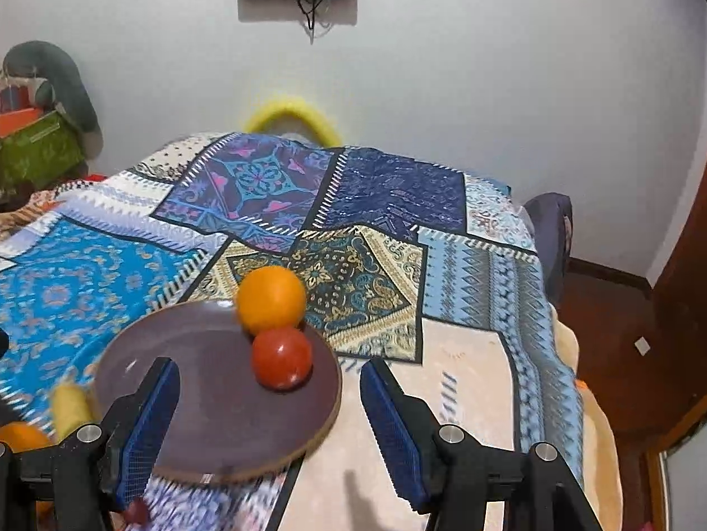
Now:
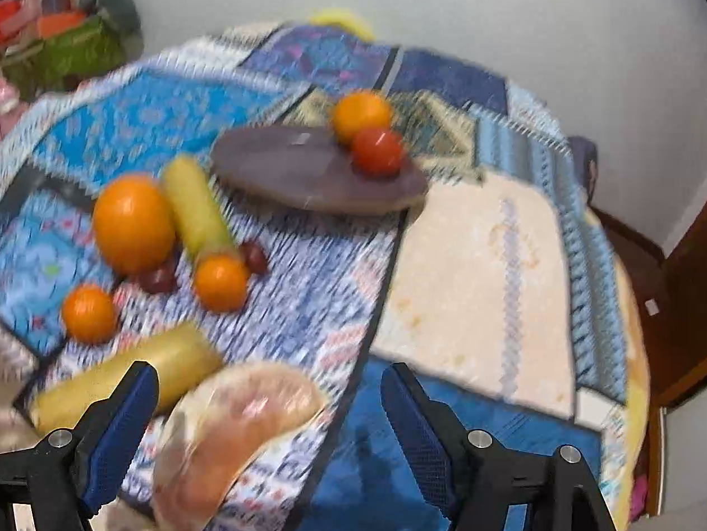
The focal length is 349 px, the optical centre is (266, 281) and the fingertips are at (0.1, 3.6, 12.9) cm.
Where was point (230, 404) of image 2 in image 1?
out of view
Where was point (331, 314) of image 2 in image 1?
out of view
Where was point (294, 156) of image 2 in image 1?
[184, 363]
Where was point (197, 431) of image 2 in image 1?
out of view
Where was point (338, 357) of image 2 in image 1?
out of view
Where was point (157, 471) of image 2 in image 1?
out of view
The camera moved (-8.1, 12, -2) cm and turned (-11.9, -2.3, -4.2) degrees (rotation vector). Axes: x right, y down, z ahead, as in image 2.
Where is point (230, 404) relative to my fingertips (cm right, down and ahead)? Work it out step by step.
In image 1: out of view, so can't triangulate
Depth ≈ 15.8 cm
Right of the camera ≈ -1.7 cm
Down from the camera ≈ 5.8 cm
Offset = (right, down, depth) − fingertips = (-1.7, 5.8, 15.8) − (0.1, 3.6, 12.9) = (-1.8, 2.2, 2.9) cm
Between the fingers? no
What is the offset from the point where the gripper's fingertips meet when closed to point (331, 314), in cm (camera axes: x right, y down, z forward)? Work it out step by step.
In image 1: out of view, so can't triangulate
Depth ≈ 20.8 cm
Right of the camera = (x − centre x) × depth / focal length = (331 − 266) × 20.8 / 349 = 3.9 cm
Down from the camera = (y − centre y) × depth / focal length = (314 − 281) × 20.8 / 349 = 2.0 cm
Offset = (right, down, depth) − fingertips = (3.9, 2.0, 20.8) − (0.1, 3.6, 12.9) = (3.8, -1.6, 7.9) cm
Between the fingers? no
